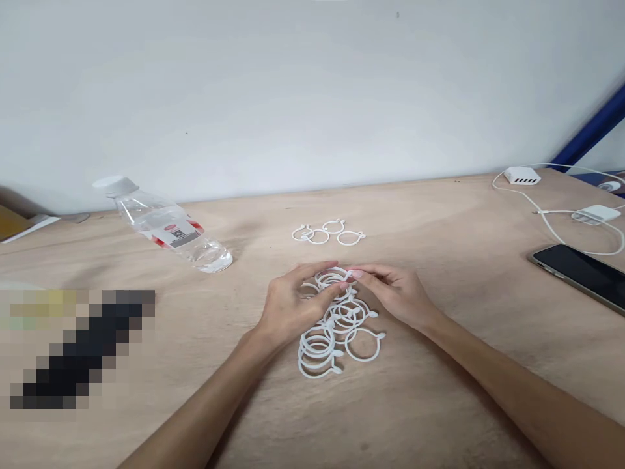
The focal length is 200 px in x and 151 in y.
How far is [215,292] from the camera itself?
0.354 m

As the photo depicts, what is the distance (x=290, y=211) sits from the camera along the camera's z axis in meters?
0.488

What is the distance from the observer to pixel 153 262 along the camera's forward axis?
1.433 ft

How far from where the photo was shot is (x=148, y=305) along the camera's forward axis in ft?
1.217

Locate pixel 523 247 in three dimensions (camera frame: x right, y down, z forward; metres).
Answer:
(0.369, 0.030, 0.319)

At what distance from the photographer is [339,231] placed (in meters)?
0.416

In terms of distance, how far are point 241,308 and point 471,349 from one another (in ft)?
0.976

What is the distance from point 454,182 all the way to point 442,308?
451 millimetres

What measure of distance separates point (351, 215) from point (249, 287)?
27.7 centimetres

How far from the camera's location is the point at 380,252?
359 mm

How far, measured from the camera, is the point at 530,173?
0.450 m

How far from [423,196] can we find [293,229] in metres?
0.330

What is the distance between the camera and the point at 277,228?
0.450 meters

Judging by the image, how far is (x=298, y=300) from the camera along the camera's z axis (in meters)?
0.226

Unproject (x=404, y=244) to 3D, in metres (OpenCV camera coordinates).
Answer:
(0.171, 0.025, 0.361)

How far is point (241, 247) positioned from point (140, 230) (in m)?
0.181

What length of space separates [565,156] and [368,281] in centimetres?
73.1

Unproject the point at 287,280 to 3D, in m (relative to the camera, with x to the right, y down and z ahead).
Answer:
(-0.027, 0.068, 0.228)
